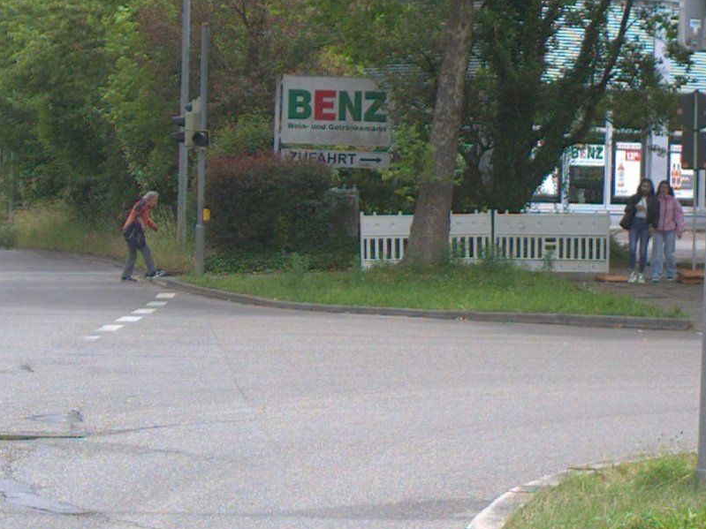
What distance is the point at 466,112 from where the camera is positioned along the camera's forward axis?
46661mm

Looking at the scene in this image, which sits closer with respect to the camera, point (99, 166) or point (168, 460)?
point (168, 460)

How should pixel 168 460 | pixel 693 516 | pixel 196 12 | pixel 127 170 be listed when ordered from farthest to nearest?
pixel 127 170 > pixel 196 12 > pixel 168 460 > pixel 693 516

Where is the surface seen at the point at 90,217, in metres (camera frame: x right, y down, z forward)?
(-6.61, -1.18, 76.24)

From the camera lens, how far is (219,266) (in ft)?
160

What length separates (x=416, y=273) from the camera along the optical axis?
4645 centimetres

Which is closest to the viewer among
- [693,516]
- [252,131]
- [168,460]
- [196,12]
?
[693,516]

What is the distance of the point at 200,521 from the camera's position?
14053mm

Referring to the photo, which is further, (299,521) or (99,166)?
(99,166)

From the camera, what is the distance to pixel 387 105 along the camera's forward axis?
181 feet

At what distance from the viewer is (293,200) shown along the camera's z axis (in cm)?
5358

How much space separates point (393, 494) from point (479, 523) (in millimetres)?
1368

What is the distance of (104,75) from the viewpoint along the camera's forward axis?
6971 cm

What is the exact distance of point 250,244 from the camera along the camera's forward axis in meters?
53.5

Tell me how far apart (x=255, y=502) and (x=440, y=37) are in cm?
4130

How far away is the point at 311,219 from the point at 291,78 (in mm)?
6433

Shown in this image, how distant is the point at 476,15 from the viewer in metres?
46.8

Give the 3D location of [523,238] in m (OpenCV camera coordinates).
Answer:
(2.77, -0.42, 49.45)

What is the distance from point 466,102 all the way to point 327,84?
352 inches

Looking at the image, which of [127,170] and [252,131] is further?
[127,170]

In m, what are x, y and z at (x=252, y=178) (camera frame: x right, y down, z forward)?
(-1.77, -1.51, 53.35)

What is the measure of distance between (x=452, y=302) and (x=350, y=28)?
13.7 m

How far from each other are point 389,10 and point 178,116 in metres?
7.56
